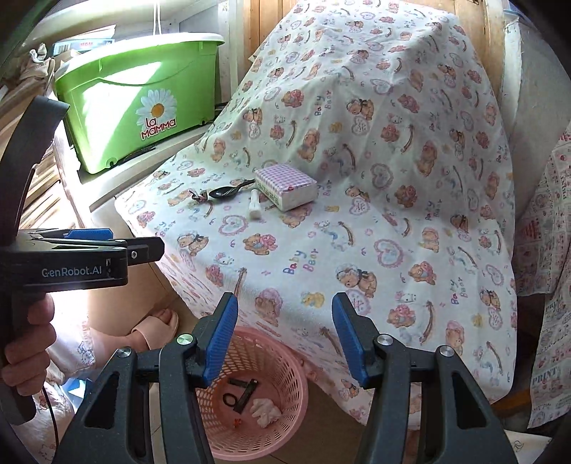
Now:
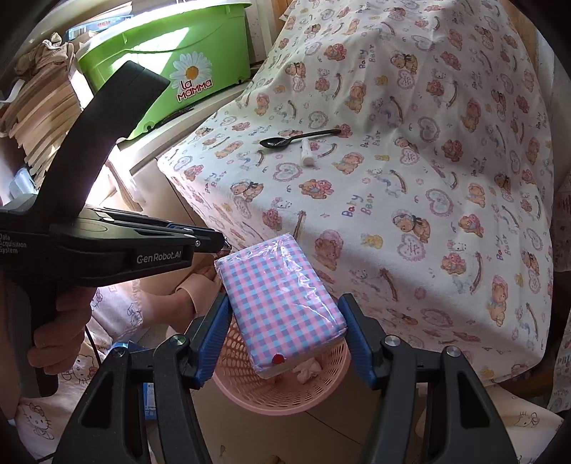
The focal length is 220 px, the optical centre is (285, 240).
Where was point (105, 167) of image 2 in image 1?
[66, 199]
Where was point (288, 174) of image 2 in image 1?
[234, 227]
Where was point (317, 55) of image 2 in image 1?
[275, 101]
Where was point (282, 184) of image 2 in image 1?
[226, 238]
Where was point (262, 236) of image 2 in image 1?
[208, 288]
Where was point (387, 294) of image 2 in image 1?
[330, 350]
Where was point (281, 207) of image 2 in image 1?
[223, 264]
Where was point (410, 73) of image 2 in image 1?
[365, 119]
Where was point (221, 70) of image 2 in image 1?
[186, 109]
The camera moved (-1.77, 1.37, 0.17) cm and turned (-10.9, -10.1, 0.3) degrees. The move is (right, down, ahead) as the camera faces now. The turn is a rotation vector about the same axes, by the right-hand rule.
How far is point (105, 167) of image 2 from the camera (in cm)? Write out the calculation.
Match in image 1: (66, 199)
Lens distortion: too large to triangulate
Depth by eye ≈ 29.1 cm
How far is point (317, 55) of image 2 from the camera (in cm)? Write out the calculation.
Match in image 1: (275, 101)
Lens distortion: too large to triangulate
Depth by eye ≈ 23.5 cm
